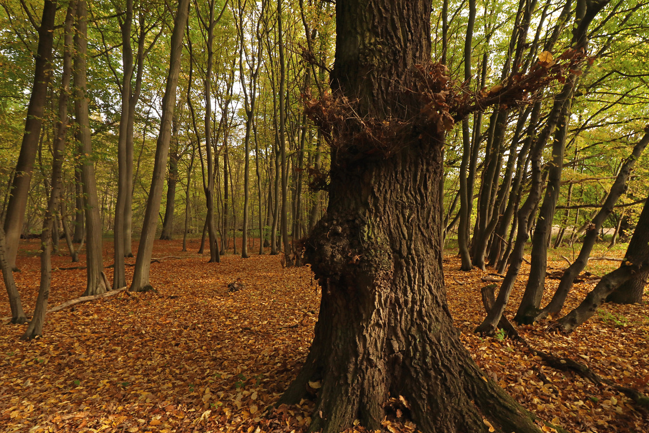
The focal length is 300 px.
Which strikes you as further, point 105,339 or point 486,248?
point 486,248

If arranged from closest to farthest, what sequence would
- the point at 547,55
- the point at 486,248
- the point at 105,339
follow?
the point at 547,55
the point at 105,339
the point at 486,248

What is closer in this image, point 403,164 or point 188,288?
point 403,164

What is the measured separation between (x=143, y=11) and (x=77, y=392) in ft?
30.5

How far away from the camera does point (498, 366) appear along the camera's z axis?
3.30 m

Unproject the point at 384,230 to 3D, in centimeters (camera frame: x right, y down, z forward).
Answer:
(51, 12, 255)

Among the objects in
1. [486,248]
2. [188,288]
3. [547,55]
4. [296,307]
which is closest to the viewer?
[547,55]

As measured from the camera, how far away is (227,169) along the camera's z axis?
664 inches

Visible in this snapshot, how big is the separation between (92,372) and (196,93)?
1666 centimetres

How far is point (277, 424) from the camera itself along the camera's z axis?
2.62 metres

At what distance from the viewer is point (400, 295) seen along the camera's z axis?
260 cm

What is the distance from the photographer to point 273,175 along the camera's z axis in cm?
2191

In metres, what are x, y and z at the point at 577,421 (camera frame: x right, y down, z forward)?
(2.12, 1.72, 2.48)

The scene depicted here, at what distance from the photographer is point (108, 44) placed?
12.1 m

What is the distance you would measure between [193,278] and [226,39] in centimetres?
1059

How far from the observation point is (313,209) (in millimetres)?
15382

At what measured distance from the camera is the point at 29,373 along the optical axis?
158 inches

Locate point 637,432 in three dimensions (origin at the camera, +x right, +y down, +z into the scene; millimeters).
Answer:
(2476, 1701, 2324)

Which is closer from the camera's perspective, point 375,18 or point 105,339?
point 375,18

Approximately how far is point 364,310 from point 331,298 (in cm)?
34

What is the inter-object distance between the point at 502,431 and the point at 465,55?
8.22 metres

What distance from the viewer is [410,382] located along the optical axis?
2566 millimetres

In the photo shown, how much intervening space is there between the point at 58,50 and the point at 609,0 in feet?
34.8
